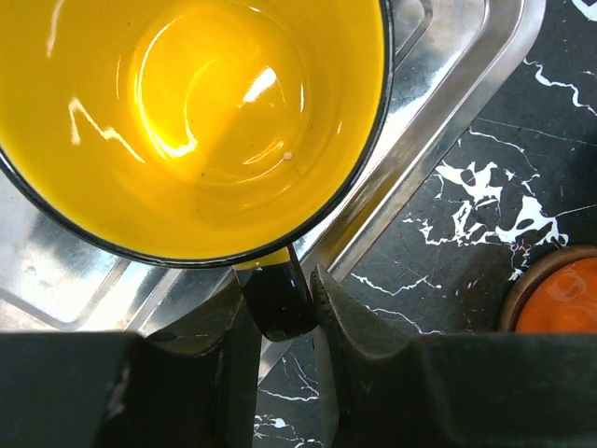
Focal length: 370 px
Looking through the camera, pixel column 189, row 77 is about 14.3 centimetres away.
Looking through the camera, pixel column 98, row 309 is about 17.2 centimetres away.
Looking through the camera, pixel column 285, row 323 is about 11.8 centimetres away.
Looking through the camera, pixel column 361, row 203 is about 17.5 centimetres away.
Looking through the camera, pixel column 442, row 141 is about 16.7 centimetres away.
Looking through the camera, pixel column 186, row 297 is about 17.6 centimetres away.
